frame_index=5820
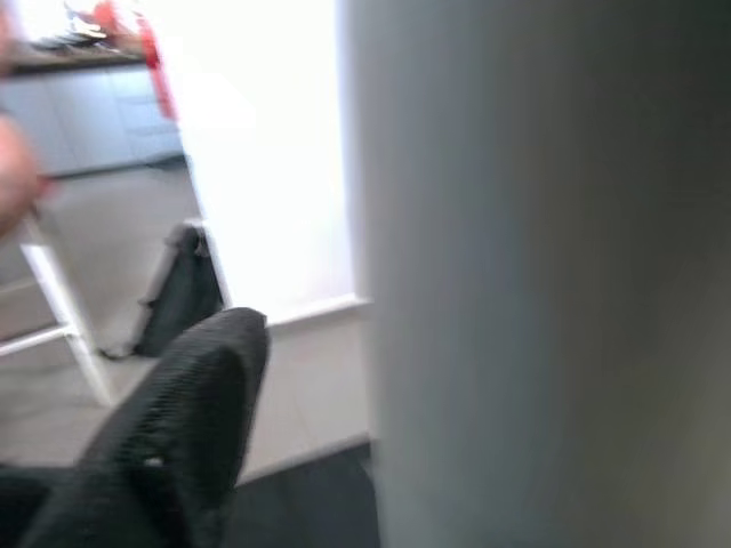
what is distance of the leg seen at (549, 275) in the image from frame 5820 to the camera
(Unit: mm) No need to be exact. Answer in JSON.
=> {"value_mm": 100}
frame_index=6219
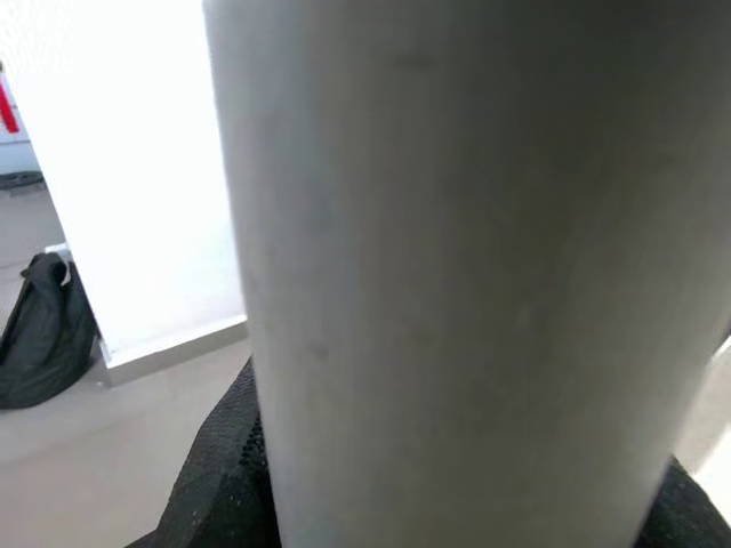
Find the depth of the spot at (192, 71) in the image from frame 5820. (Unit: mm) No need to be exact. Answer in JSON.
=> {"value_mm": 890}
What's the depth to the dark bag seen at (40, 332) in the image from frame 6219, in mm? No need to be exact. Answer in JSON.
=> {"value_mm": 995}
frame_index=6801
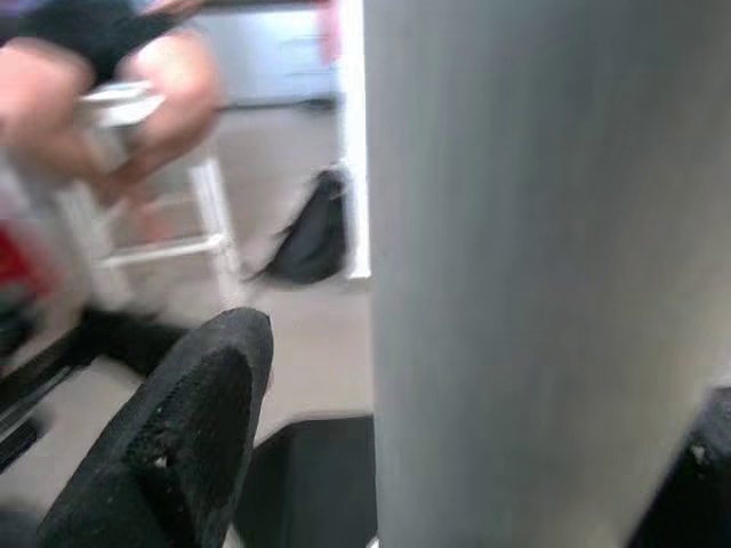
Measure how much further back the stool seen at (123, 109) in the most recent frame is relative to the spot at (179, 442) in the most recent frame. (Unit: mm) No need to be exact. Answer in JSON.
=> {"value_mm": 853}
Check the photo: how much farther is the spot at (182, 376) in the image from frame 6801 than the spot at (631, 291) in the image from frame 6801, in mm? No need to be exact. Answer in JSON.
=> {"value_mm": 20}
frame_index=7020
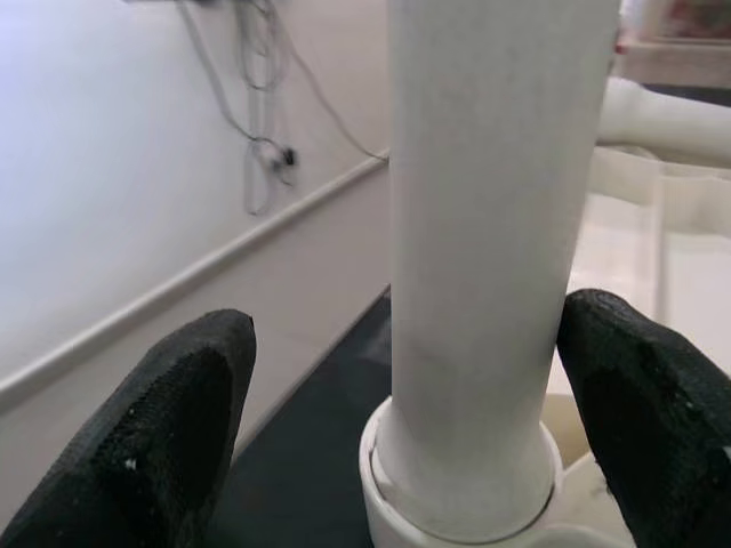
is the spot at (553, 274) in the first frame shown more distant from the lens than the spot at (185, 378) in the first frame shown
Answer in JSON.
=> {"value": true}
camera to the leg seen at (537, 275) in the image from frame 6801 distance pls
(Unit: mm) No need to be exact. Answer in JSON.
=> {"value_mm": 50}
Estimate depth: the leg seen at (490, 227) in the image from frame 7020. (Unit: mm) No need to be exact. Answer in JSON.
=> {"value_mm": 74}
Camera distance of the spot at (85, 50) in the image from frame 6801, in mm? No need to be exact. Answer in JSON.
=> {"value_mm": 890}
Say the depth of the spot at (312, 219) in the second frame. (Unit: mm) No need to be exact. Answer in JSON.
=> {"value_mm": 49}
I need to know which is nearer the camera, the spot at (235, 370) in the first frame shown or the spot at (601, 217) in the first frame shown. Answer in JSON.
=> {"value": "spot at (235, 370) in the first frame shown"}
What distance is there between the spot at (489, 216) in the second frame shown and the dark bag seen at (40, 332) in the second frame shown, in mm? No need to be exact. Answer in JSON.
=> {"value_mm": 1210}
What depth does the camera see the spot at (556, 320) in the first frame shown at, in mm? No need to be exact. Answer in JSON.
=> {"value_mm": 102}
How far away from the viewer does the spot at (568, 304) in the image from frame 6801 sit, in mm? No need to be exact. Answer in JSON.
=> {"value_mm": 51}
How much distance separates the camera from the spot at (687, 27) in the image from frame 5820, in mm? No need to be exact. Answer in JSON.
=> {"value_mm": 119}
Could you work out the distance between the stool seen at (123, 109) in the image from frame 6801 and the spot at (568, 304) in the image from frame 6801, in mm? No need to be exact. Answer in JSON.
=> {"value_mm": 1057}
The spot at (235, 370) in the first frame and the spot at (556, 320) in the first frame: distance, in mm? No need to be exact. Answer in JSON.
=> {"value_mm": 69}
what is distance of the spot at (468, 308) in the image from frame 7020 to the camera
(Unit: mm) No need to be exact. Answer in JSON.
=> {"value_mm": 82}
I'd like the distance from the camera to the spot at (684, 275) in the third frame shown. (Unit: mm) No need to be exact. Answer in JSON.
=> {"value_mm": 50}
